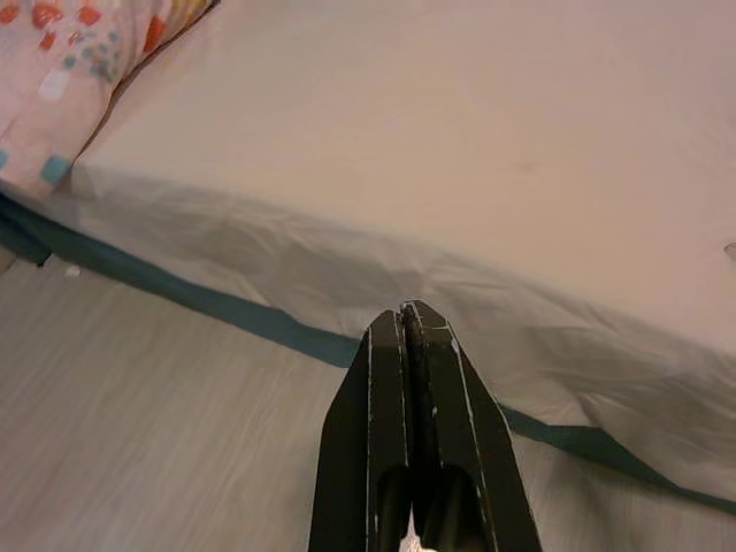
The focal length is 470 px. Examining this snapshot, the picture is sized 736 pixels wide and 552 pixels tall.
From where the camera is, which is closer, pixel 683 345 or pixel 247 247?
pixel 683 345

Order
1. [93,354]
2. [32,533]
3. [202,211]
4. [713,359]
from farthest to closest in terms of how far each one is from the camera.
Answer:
1. [93,354]
2. [32,533]
3. [202,211]
4. [713,359]

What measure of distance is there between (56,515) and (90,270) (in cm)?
48.0

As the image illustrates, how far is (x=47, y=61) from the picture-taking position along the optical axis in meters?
0.600

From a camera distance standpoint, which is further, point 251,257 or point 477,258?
point 251,257

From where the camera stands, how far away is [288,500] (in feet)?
2.469

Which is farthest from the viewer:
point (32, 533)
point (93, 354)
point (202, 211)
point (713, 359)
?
point (93, 354)

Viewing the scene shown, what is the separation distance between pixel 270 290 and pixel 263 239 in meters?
0.115

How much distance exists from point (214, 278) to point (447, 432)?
660 millimetres

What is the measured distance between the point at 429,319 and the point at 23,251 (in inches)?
46.26

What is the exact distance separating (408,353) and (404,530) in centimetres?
3.0

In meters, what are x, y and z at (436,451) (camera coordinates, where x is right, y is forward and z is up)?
(0.009, 0.068, -0.025)

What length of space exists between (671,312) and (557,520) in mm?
436

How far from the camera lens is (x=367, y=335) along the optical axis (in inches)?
3.64

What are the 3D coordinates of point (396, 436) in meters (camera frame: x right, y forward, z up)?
(0.003, 0.070, -0.024)

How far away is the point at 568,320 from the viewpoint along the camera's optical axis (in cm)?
42.8

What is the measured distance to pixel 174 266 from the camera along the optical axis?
2.305 ft

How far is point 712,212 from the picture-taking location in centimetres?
45.9

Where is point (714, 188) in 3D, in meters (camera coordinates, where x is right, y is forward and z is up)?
(0.342, 0.474, 0.088)

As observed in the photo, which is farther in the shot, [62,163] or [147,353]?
[147,353]

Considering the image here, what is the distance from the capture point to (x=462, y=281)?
17.87 inches

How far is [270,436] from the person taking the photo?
0.809m

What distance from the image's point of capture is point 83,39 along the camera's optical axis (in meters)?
0.615
